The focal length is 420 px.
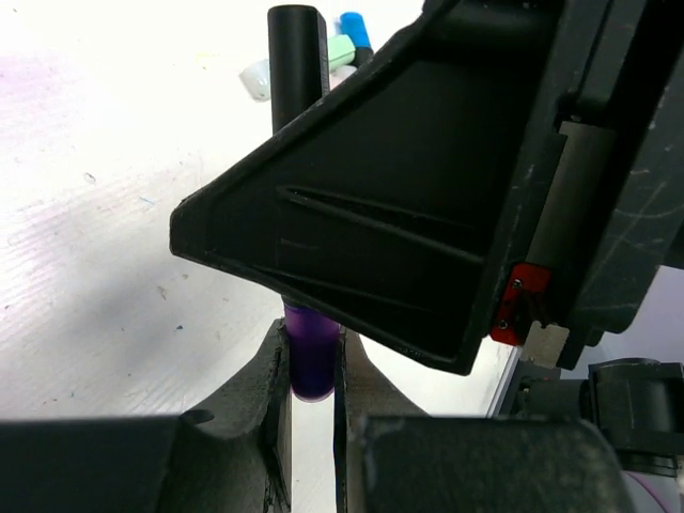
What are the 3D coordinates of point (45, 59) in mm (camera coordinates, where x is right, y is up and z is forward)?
(-145, 96, 197)

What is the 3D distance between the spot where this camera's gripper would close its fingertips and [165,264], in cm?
11.3

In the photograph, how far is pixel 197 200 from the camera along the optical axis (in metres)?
0.108

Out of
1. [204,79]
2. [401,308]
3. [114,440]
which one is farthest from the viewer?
[204,79]

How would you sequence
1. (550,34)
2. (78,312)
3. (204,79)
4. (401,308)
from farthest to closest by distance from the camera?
(204,79) > (78,312) > (401,308) > (550,34)

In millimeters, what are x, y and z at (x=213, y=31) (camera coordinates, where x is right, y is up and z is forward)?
(-88, 149, 269)

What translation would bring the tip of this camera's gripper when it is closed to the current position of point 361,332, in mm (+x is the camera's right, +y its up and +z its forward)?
(11, 8, -52)

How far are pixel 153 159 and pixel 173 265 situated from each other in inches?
2.31

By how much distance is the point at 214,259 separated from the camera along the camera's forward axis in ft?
0.365

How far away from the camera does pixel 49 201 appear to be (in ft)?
0.611

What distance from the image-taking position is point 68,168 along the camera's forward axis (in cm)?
19.5

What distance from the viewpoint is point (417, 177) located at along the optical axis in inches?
3.44

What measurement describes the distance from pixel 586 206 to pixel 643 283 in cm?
1.6

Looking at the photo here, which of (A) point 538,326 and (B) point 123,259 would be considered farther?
(B) point 123,259

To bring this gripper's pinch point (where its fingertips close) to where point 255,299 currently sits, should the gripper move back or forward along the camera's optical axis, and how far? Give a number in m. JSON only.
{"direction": "forward", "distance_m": 0.101}

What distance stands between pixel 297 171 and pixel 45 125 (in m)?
0.166

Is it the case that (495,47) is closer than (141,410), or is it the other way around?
(495,47)

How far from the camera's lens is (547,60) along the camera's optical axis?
65mm

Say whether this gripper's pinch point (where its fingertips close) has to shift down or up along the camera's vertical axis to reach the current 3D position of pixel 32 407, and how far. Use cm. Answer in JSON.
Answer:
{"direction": "down", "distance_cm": 3.6}

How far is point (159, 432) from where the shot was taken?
1.54 inches

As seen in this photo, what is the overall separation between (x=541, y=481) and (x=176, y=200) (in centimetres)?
23.0

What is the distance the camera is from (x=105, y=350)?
7.45 inches

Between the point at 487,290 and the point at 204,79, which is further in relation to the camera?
the point at 204,79

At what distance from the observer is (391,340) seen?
92mm

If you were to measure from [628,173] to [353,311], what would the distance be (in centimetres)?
5.9

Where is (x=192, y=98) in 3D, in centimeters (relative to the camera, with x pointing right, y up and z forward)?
(-9.3, 9.6, 24.8)

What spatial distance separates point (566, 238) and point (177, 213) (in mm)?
94
